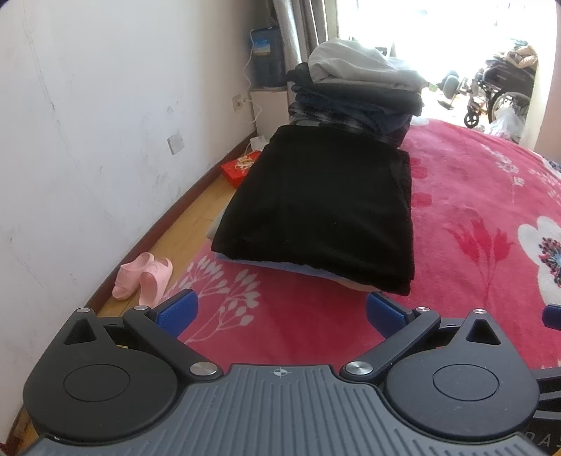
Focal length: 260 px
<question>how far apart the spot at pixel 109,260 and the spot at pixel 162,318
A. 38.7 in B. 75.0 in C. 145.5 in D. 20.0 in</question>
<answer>A</answer>
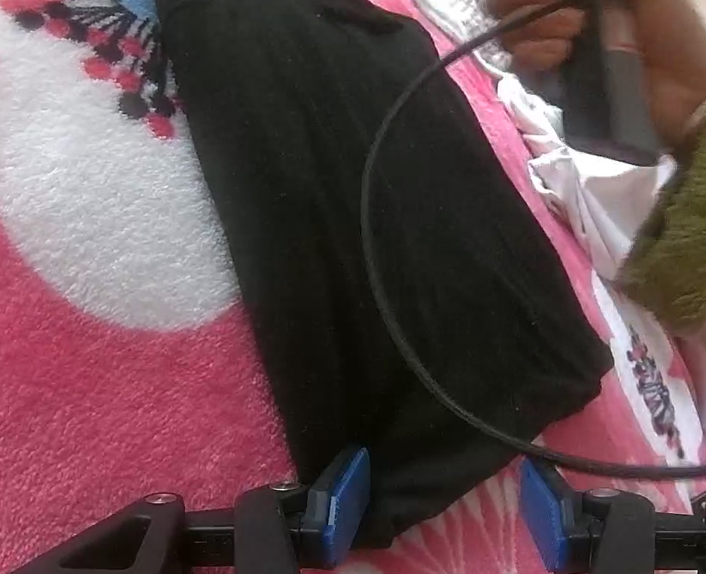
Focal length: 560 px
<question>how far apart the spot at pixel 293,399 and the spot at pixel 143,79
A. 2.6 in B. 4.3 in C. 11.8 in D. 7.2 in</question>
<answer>B</answer>
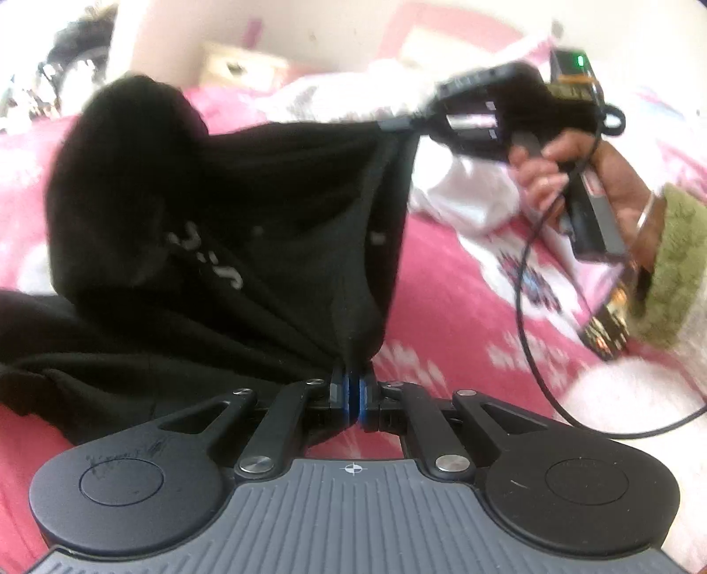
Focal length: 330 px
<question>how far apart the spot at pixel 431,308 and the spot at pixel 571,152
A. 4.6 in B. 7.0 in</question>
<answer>B</answer>
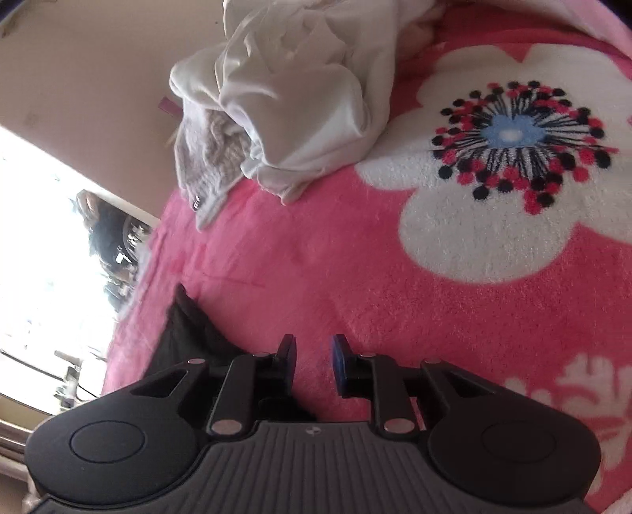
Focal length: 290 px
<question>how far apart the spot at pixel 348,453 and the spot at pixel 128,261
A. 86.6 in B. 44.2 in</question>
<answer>A</answer>
